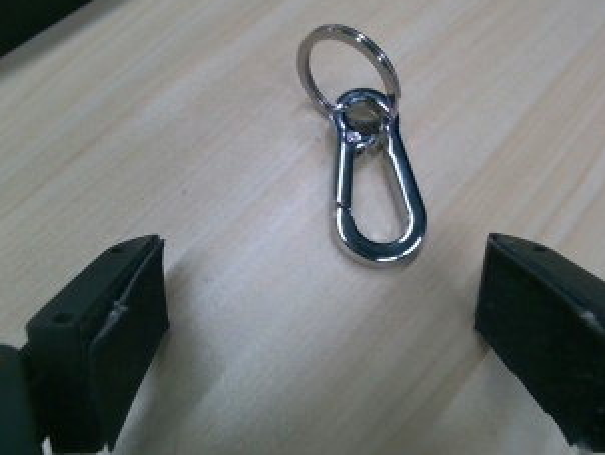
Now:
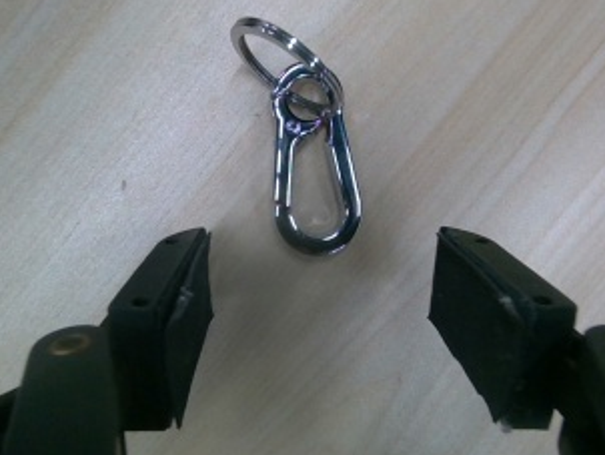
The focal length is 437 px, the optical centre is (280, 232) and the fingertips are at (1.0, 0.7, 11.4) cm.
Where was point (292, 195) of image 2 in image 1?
[351, 203]
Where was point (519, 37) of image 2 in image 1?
[560, 84]
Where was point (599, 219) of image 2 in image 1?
out of view
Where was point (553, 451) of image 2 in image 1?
out of view
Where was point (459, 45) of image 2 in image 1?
[503, 91]
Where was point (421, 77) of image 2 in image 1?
[471, 113]
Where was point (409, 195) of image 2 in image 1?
[474, 214]
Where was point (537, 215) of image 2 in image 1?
out of view
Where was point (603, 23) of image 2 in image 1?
out of view
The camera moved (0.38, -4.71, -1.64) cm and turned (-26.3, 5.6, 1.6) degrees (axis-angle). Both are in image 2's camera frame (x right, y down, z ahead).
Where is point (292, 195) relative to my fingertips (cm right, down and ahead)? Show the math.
Same point in image 1: (351, 203)
Lens distortion: small
Corrected for the turn = (351, 203) rotated by (26.3, -5.6, -1.6) degrees = (310, -21)
Parallax in y = -21 - 195 = -216 px
Pixels from centre = -21 - 232 = -253 px
Depth = (focal length × move down - pixels from centre × move ahead) / parallax = (437 × (-4.71) - (-253) × (-1.64)) / (-216) = (-2058.27 - 414.92) / (-216) = -2473.19 / (-216) = 11.4 cm
Right of the camera = (x - centre x) × depth / focal length = (292 - 280) × 11.4 / 437 = 0.3 cm
Down from the camera = (y - centre y) × depth / focal length = (195 - 232) × 11.4 / 437 = -1.0 cm
From the fingertips = (right, down, depth) - fingertips = (0.3, -1.0, 11.4) - (1.0, 0.7, 11.4) = (-0.7, -1.7, 0.0) cm
Would the fingertips close on that exact spot? maybe
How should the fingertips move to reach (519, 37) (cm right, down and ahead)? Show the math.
Same point in image 1: (560, 84)
Lens distortion: small
Corrected for the turn = (560, 84) rotated by (26.3, -5.6, -1.6) degrees = (573, -193)
Parallax in y = -193 - 37 = -230 px
Pixels from centre = -193 - 232 = -425 px
Depth = (focal length × move down - pixels from centre × move ahead) / parallax = (437 × (-4.71) - (-425) × (-1.64)) / (-230) = (-2058.27 - 697) / (-230) = -2755.27 / (-230) = 12.0 cm
Right of the camera = (x - centre x) × depth / focal length = (519 - 280) × 12.0 / 437 = 6.6 cm
Down from the camera = (y - centre y) × depth / focal length = (37 - 232) × 12.0 / 437 = -5.4 cm
From the fingertips = (right, down, depth) - fingertips = (6.6, -5.4, 12.0) - (1.0, 0.7, 11.4) = (5.6, -6.1, 0.6) cm
Would the fingertips close on that exact spot? no
